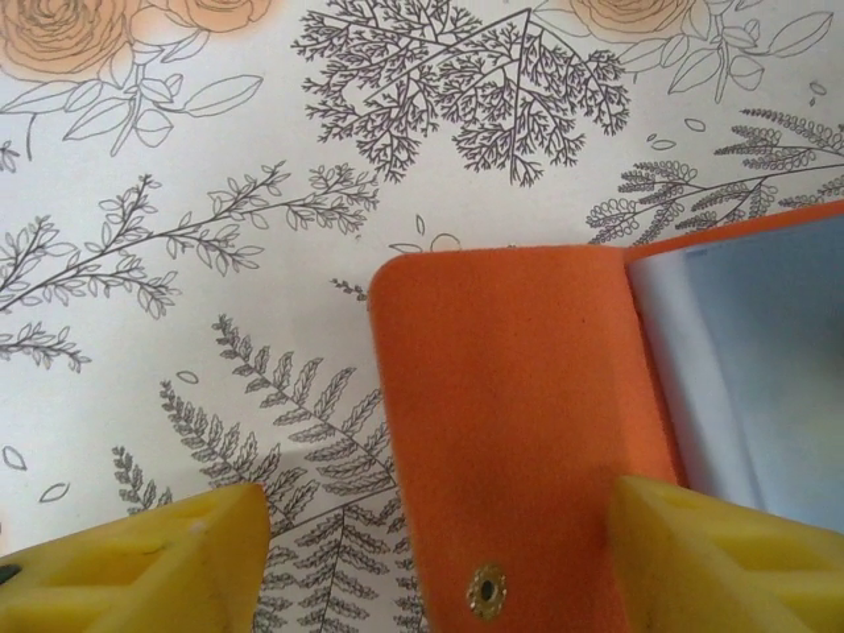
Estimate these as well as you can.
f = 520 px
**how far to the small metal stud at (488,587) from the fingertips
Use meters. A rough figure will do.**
0.02m.

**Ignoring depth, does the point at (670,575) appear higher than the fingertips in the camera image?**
No.

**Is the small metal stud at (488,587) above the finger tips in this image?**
No.

